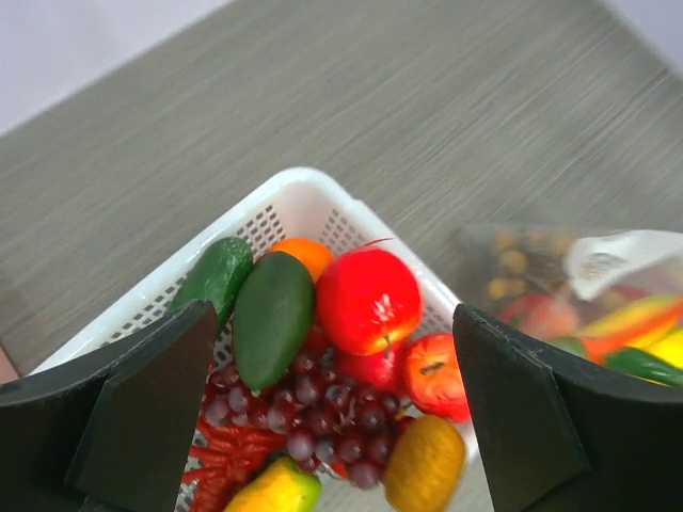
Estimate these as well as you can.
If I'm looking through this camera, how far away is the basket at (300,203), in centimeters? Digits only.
37.2
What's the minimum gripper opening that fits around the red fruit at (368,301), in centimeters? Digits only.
7.6
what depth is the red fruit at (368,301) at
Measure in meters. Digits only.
0.288
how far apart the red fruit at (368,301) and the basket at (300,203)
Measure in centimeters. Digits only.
12.7
